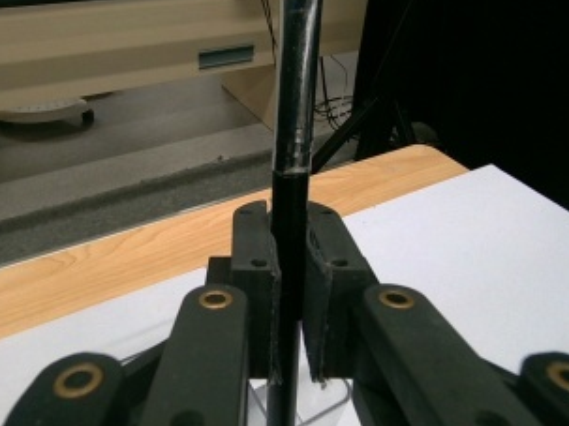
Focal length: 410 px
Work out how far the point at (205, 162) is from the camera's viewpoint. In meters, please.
Approx. 1.584 m
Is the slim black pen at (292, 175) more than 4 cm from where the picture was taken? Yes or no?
Yes
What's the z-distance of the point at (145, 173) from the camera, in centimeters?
Approx. 148.9 cm
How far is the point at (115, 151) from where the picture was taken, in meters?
Approx. 1.581 m
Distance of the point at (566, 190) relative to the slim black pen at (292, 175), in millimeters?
Approx. 1325 mm
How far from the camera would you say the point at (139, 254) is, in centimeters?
Approx. 39.3 cm
